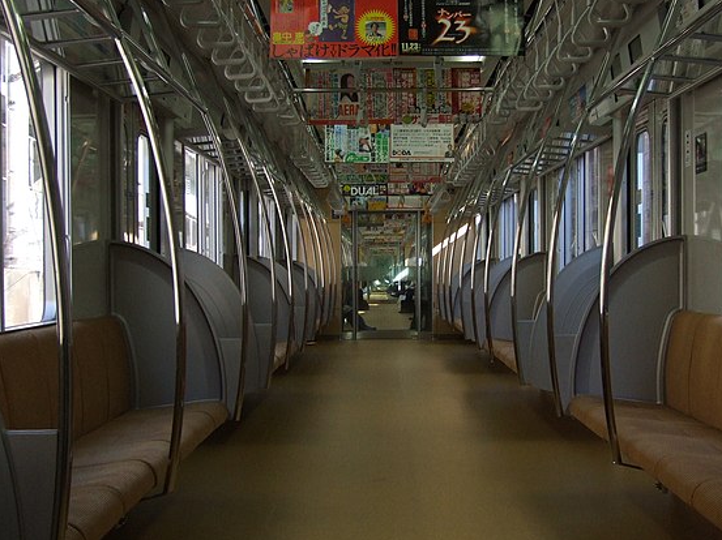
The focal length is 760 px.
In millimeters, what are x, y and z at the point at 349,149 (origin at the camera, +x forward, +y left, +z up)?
(9870, 147, 1559)

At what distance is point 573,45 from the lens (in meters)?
4.74

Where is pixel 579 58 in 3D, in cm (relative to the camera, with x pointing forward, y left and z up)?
(491, -142, 138)

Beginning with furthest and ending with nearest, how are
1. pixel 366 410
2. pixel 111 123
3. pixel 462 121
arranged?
pixel 462 121 > pixel 366 410 > pixel 111 123

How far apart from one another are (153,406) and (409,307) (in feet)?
46.1

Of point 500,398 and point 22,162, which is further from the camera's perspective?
point 500,398

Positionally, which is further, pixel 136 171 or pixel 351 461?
pixel 136 171

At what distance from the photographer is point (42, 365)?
327 centimetres

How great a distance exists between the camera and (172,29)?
17.5ft

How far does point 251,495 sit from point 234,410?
0.80m

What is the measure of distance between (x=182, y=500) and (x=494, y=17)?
380cm

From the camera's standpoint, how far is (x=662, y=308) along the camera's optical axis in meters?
4.50

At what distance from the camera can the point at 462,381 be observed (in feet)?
26.3

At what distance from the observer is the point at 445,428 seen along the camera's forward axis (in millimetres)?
5513

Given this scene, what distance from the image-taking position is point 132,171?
17.6 ft

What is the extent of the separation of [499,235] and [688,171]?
325 inches

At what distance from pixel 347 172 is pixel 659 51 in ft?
35.3

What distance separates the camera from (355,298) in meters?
13.8

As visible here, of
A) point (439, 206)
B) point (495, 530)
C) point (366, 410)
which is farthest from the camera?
point (439, 206)

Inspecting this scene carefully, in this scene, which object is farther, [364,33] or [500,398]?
[500,398]

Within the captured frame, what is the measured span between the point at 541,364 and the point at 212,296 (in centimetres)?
230

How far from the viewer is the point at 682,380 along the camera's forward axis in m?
4.16

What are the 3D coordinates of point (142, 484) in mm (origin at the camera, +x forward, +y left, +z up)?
(2866, 811, -801)
